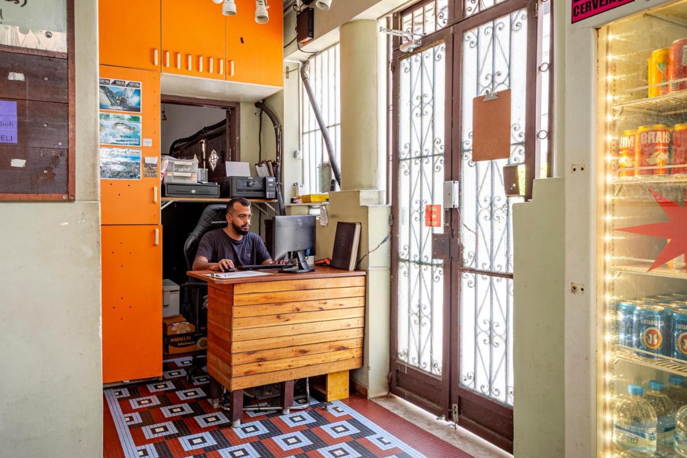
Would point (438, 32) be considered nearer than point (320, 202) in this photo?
Yes

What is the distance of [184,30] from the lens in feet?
13.5

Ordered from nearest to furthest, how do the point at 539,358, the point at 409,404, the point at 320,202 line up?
the point at 539,358 → the point at 409,404 → the point at 320,202

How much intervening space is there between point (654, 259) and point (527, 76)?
1230mm

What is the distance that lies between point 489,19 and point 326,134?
5.84ft

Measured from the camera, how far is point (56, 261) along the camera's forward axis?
5.66ft

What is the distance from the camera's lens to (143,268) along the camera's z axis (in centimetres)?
388

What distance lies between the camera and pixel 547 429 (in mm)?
2433

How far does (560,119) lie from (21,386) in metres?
2.47

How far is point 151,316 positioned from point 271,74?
2.38m

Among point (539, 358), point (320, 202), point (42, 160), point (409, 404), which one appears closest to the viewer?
point (42, 160)

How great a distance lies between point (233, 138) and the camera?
17.0 feet

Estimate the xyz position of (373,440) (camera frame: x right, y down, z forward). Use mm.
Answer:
(177, 1262, 3009)

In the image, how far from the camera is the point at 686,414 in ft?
6.19

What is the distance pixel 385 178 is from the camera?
12.6 feet

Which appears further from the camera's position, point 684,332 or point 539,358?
point 539,358

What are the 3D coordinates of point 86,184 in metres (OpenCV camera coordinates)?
(-0.93, -0.16, 1.77)

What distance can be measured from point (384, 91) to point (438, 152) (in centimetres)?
78

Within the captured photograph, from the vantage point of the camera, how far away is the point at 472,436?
3078 mm

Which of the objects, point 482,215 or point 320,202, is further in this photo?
point 320,202

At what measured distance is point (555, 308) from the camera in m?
2.42

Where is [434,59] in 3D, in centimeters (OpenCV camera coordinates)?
(61, -113, 338)

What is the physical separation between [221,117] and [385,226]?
11.4 feet
